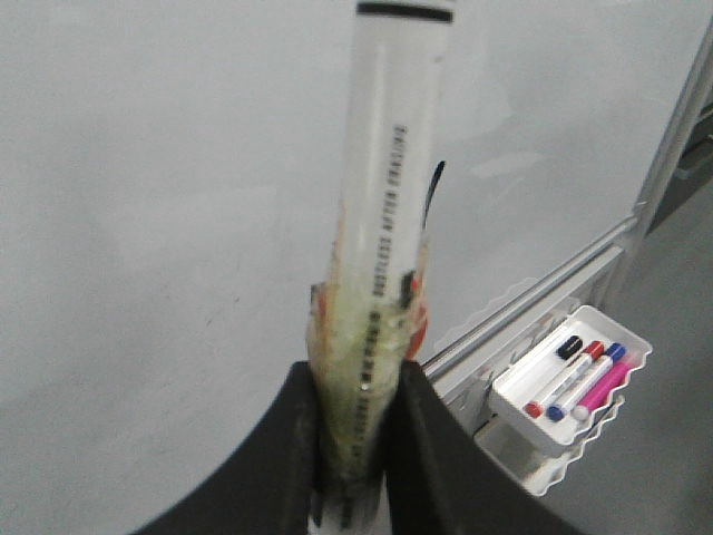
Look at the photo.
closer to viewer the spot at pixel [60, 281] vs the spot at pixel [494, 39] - The spot at pixel [60, 281].
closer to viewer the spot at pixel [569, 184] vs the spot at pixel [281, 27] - The spot at pixel [281, 27].
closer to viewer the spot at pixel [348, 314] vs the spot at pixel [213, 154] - The spot at pixel [348, 314].
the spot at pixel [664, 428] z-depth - 143.2 cm.
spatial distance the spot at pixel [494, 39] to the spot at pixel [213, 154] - 14.8 cm.
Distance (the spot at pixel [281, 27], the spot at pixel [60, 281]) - 9.7 cm.
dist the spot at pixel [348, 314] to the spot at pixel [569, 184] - 36.2 cm.
